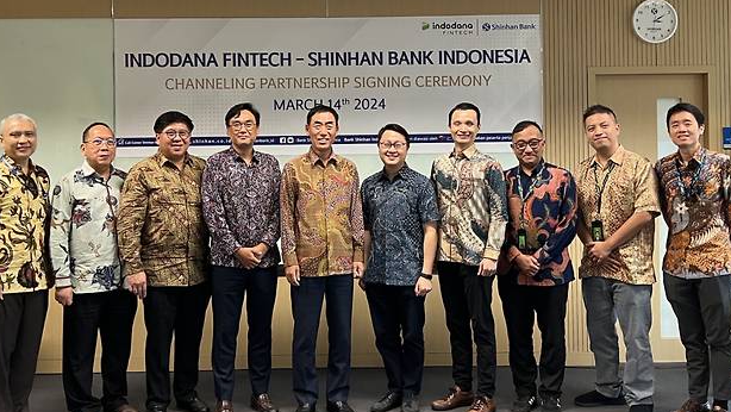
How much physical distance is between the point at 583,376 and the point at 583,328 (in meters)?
0.47

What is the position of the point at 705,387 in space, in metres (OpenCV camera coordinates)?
(1.74, 0.93, 3.67)

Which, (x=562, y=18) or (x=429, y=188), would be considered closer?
(x=429, y=188)

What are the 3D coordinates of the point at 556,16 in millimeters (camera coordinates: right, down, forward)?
(1327, -1319, 5004)

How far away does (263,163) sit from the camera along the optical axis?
3.76 metres

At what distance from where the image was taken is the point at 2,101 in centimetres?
492

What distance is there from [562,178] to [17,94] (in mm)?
3685

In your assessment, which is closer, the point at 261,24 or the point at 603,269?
the point at 603,269

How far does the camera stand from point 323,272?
369 cm

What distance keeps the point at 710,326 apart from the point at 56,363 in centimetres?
412

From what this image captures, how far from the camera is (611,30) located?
5.01 metres

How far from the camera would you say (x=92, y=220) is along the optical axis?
3.58m

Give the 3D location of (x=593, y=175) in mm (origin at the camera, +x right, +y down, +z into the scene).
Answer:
(1206, -161, 3807)

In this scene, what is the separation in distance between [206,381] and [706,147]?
3.77 m

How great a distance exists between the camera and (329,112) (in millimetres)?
3711

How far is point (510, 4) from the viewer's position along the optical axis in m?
5.00

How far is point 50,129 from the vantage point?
16.2ft

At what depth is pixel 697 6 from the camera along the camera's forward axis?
502 cm

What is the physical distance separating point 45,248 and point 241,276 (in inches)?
37.9

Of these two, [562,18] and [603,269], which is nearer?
[603,269]

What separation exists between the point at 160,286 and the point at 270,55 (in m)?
2.00
